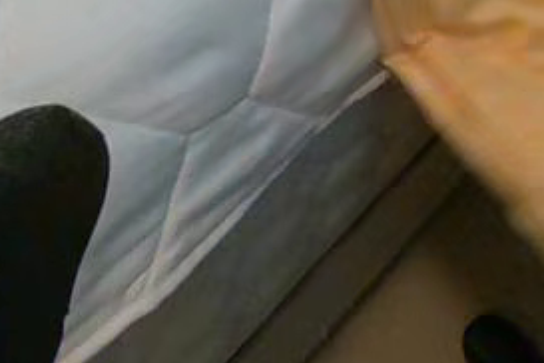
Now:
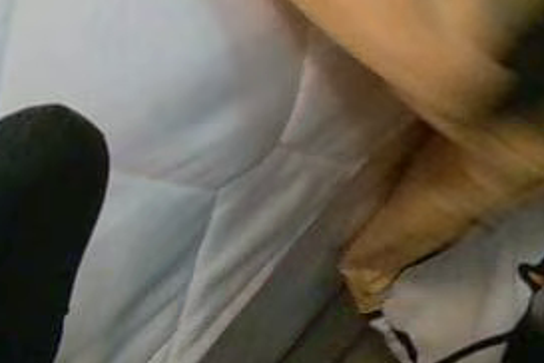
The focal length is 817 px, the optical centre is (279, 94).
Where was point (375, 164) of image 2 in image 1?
[348, 121]
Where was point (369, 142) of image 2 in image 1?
[335, 96]
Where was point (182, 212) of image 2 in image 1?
[157, 153]
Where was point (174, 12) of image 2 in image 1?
out of view
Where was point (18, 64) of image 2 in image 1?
[9, 20]
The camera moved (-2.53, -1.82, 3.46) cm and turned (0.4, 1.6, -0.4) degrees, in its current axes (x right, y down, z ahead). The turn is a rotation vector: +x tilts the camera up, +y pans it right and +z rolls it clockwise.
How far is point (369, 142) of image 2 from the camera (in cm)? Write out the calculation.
In image 1: (335, 96)
Lens distortion: small
Corrected for the turn = (335, 96) rotated by (-0.4, -1.6, 0.4) degrees = (312, 102)
Disparity in x = 312 - 369 = -57 px
Pixels from centre = 312 - 279 = 33 px
Depth = (focal length * move right - pixels from centre * move ahead) / disparity = (817 * (-2.53) - 33 * 3.46) / (-57) = (-2067.01 - 114.18) / (-57) = -2181.19 / (-57) = 38.3 cm
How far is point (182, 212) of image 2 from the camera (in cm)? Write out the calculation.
In image 1: (157, 153)
Lens distortion: small
Corrected for the turn = (157, 153) rotated by (-0.4, -1.6, 0.4) degrees = (133, 158)
Disparity in y = 158 - 212 = -54 px
Pixels from centre = 158 - 94 = 64 px
Depth = (focal length * move down - pixels from centre * move ahead) / disparity = (817 * (-1.82) - 64 * 3.46) / (-54) = (-1486.94 - 221.44) / (-54) = -1708.38 / (-54) = 31.6 cm
